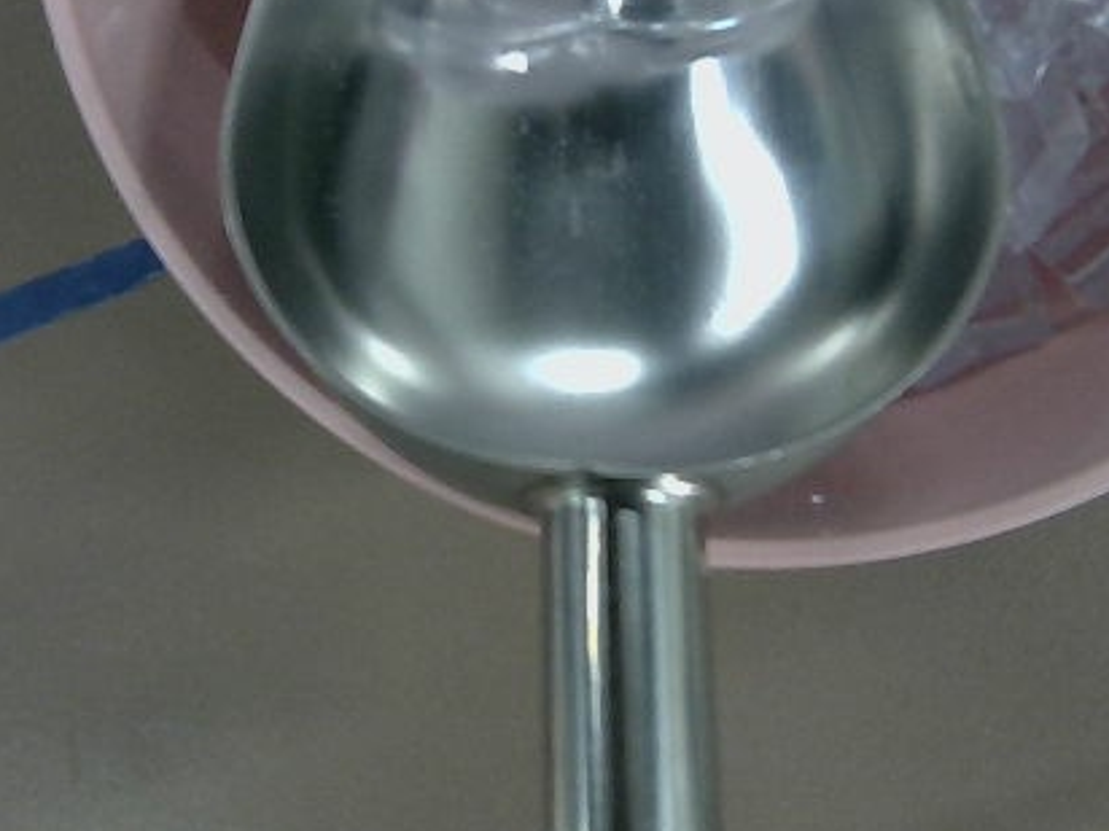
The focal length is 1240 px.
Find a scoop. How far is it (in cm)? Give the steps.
Position in the image: (609, 294)
Edge pixels: (384, 434), (1001, 167)
Apparent size = √((1001 − 384)² + (434 − 167)²) = 672 px
Physical size ≈ 8.4 cm
Depth = focal length × physical size / apparent size = 1240 × 8.4 / 672 = 15.5 cm
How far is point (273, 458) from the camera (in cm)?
26.3
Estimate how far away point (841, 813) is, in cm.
25.4
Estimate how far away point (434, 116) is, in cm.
15.7
